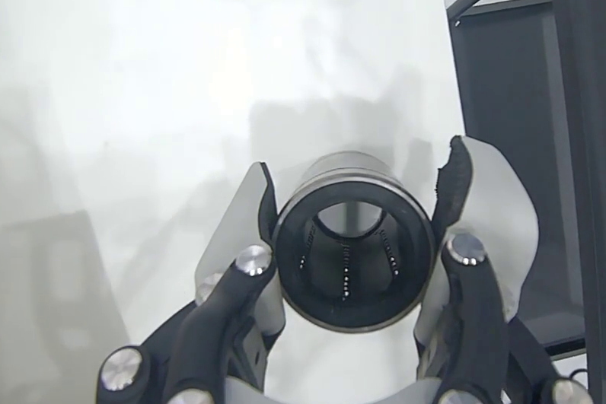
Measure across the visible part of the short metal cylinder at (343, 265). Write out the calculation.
True span ≈ 5.1 cm
Edge pixels: (310, 320), (396, 178)
Span in the image = √((396 - 310)² + (320 - 178)²) = 166 px
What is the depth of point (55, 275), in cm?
17.1
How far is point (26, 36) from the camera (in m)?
0.152
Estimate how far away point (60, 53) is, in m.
0.155
